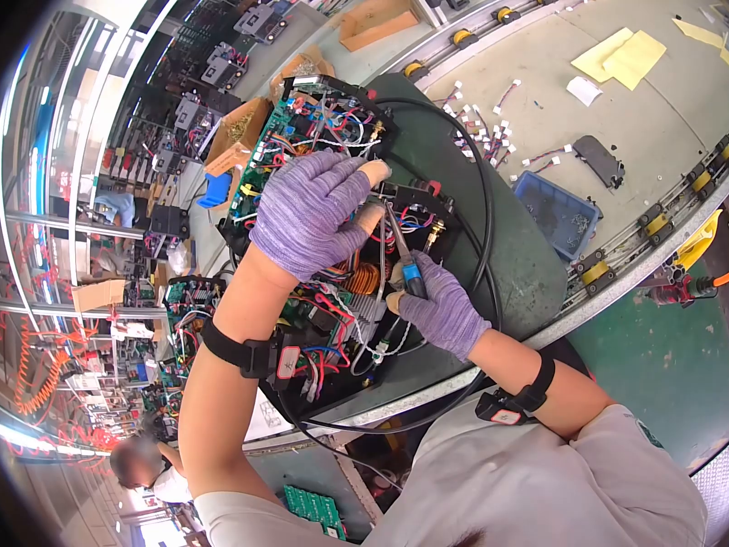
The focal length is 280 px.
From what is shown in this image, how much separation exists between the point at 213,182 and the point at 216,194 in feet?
0.130

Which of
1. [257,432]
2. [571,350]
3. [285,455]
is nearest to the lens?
[571,350]

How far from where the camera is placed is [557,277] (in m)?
0.314

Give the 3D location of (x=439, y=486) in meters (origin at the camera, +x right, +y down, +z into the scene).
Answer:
(0.077, 0.239, 0.238)

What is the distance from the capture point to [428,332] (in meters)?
0.264

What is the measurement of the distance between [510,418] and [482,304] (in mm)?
165

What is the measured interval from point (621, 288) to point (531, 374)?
0.622ft

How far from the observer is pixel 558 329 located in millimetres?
309

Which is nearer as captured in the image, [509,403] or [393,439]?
[509,403]

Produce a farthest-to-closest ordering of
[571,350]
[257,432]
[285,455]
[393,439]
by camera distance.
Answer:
1. [393,439]
2. [257,432]
3. [285,455]
4. [571,350]

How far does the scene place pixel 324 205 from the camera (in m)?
0.201

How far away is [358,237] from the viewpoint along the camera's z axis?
252 millimetres

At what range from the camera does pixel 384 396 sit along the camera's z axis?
46.0 cm

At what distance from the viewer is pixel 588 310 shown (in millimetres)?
286

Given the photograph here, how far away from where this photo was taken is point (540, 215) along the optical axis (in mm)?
398

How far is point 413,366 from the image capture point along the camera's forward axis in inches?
16.35

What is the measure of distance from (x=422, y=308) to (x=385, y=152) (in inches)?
13.25

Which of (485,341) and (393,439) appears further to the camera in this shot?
(393,439)

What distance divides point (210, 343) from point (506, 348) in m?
0.292

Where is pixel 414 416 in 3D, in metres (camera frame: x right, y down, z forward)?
(0.095, 0.291, 0.512)

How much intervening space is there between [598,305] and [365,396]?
41.3 cm

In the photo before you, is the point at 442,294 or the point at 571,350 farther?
the point at 571,350

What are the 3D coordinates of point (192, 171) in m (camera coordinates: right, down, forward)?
(-0.997, -0.571, 1.310)
